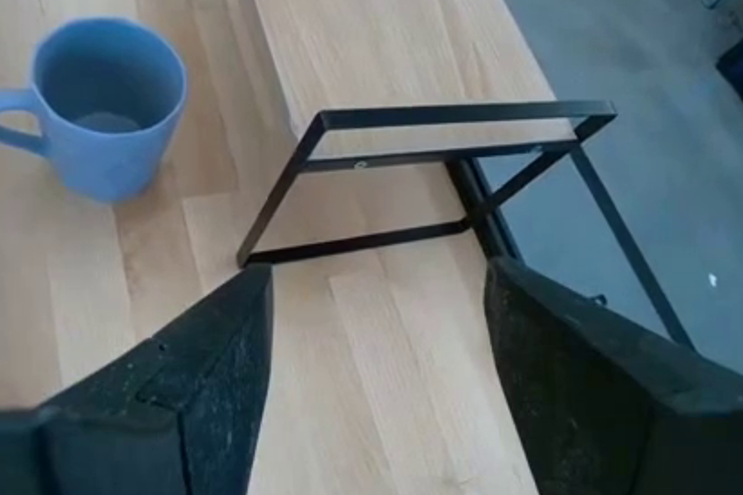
How much lateral travel brings the tool tip in line with the handle near x=6, y=100, in m?
=> Left: 0.187m
Does the end effector need a leftward or rightward shift to align with the mug near x=105, y=93?
=> Left
Depth estimate for the mug near x=105, y=93, please. Give it in m.
=> 0.407m
